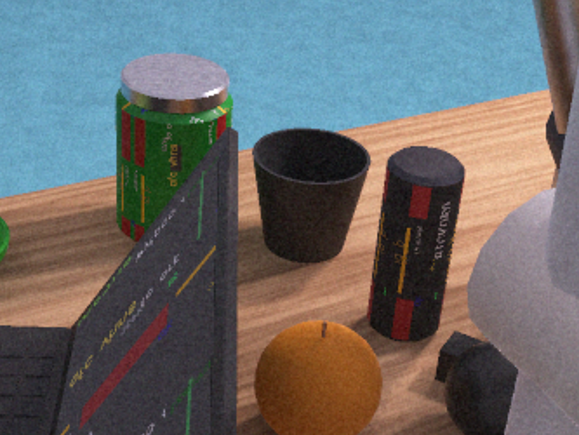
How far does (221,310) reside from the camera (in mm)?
545

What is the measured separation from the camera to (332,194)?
847 millimetres

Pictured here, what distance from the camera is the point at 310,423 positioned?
0.67 metres

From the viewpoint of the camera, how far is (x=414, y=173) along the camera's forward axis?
746 mm

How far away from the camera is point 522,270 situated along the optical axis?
0.55 meters

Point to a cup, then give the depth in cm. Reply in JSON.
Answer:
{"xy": [305, 206], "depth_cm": 85.2}

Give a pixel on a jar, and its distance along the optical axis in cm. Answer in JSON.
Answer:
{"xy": [164, 131], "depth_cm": 83.1}
